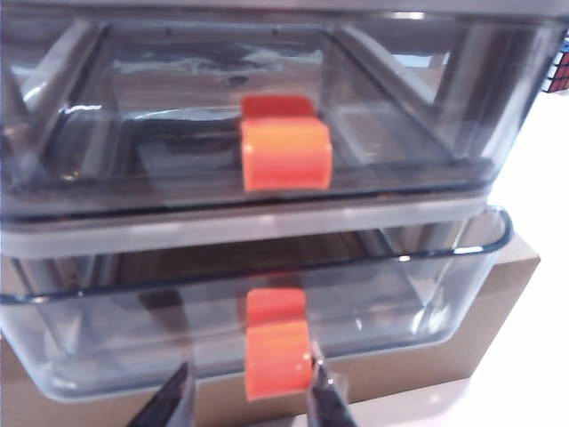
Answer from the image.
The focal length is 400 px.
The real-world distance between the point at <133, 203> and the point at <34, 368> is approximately 6 cm.
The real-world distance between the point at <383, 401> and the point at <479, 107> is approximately 17 cm.
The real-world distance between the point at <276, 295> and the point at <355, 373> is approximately 10 cm.
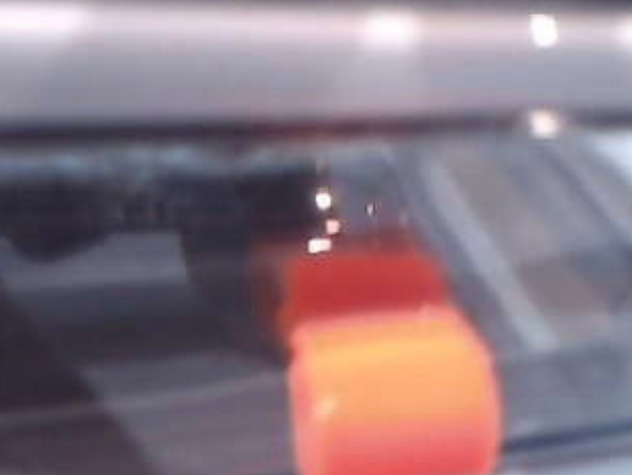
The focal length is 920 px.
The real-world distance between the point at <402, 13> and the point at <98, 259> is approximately 3 cm.
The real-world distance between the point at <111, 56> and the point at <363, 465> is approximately 4 cm.
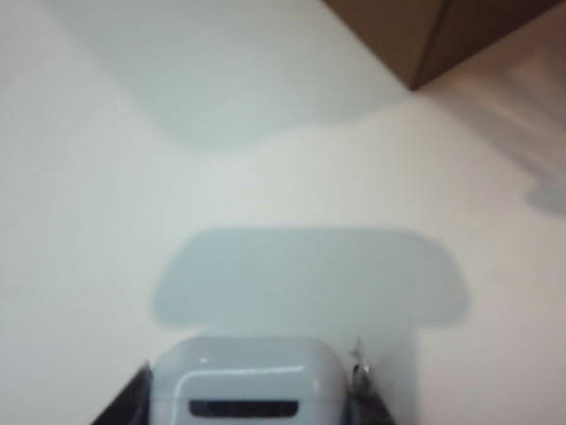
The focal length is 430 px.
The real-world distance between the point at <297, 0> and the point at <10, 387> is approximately 15 cm.
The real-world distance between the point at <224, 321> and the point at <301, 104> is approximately 7 cm.
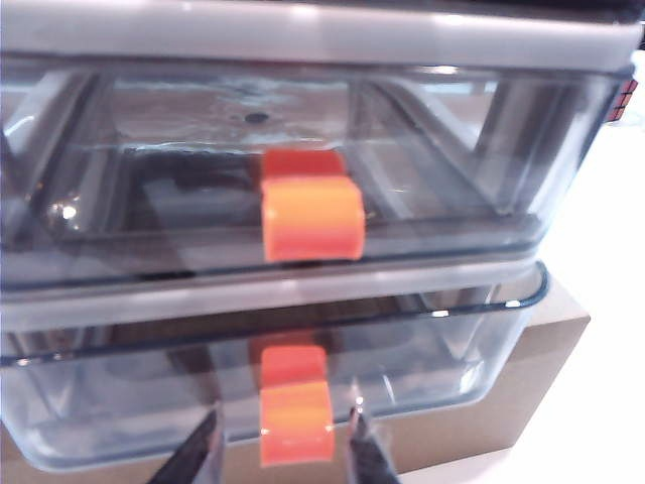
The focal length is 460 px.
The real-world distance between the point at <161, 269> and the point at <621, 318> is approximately 33 cm.
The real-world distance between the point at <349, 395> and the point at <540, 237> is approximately 7 cm.
